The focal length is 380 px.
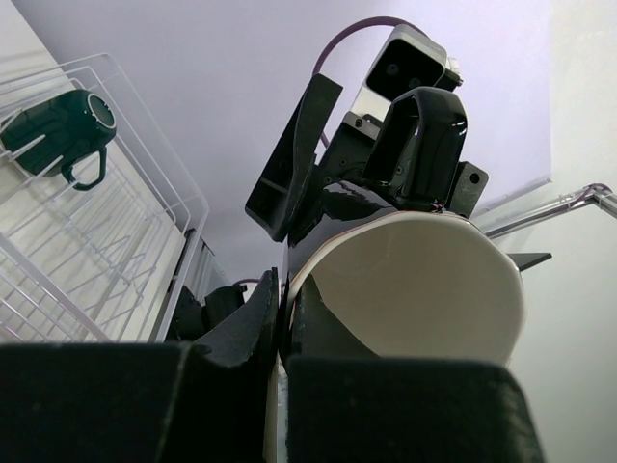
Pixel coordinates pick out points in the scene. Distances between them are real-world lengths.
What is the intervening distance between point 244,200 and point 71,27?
443 mm

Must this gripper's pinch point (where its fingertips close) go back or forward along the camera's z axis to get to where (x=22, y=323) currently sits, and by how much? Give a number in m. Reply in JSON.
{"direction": "forward", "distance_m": 0.262}

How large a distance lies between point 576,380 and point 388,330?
1830 mm

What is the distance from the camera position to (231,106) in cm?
74.9

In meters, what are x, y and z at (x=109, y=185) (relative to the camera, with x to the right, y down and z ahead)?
(-0.347, -0.085, 0.658)

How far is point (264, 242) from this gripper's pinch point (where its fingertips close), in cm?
79.6

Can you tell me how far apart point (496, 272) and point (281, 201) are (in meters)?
0.134

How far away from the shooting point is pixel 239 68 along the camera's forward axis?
2.340 feet

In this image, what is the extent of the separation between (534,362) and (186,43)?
158.0cm

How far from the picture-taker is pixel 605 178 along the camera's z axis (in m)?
1.017

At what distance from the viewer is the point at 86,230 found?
56.0 cm

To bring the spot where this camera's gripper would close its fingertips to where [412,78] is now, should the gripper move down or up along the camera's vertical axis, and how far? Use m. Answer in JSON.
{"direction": "up", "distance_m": 0.124}

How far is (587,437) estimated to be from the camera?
5.942 ft

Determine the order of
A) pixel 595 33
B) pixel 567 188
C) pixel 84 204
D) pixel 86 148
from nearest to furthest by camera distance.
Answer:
pixel 86 148, pixel 84 204, pixel 595 33, pixel 567 188

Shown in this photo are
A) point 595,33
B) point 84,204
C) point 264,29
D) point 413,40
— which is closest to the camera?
point 413,40

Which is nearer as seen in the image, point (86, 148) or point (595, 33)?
point (86, 148)

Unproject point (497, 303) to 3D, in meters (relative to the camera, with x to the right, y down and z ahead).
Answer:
(0.070, 0.025, 0.137)

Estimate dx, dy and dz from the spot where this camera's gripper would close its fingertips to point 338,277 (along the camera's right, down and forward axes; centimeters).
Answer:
(2.0, 0.2, 2.1)

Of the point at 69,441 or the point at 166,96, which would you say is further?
the point at 166,96

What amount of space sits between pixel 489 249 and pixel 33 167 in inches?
21.08

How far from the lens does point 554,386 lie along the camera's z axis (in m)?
1.546

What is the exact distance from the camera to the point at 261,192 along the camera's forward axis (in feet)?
0.811

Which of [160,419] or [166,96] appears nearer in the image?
[160,419]

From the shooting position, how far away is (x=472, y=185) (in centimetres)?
25.4

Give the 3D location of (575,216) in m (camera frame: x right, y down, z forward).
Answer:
(0.780, -0.051, 1.087)

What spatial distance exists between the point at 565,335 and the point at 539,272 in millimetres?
371

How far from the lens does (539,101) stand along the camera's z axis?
844mm
